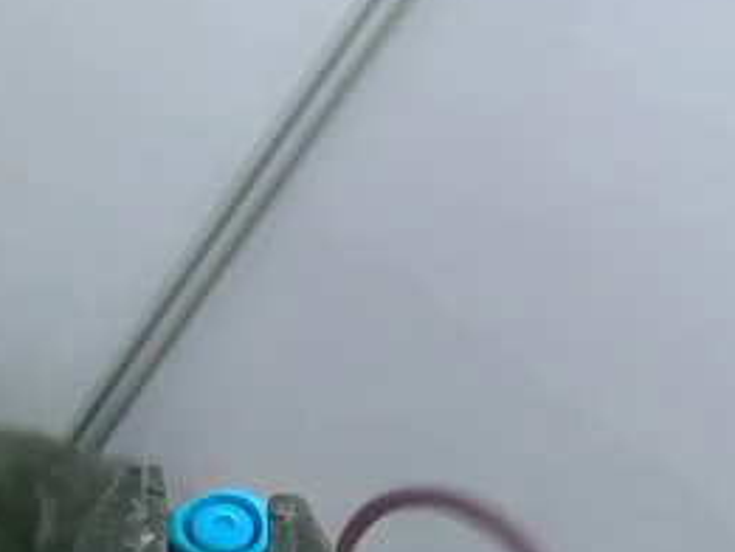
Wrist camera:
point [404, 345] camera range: 87.0 cm
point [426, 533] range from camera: 84.1 cm
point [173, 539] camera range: 12.0 cm
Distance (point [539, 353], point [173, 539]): 72.5 cm
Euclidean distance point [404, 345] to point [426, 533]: 14.7 cm
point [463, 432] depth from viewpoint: 84.2 cm
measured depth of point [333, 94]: 91.7 cm
